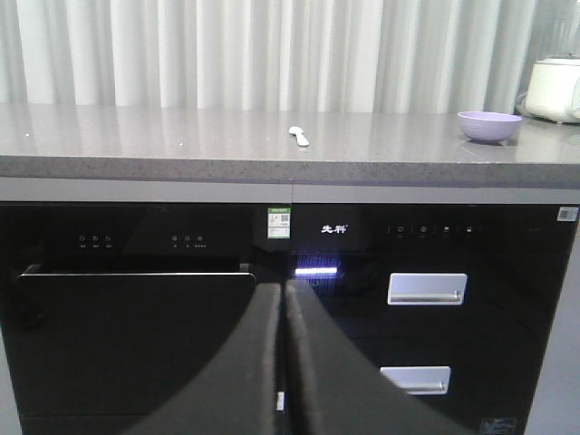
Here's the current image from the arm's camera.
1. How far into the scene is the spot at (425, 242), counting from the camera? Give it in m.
0.91 meters.
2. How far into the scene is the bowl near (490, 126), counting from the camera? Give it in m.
0.97 meters.
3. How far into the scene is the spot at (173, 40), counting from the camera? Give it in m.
1.37 meters.
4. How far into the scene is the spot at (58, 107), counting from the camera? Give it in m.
1.33 meters.
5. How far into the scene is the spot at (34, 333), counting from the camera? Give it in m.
0.92 meters.
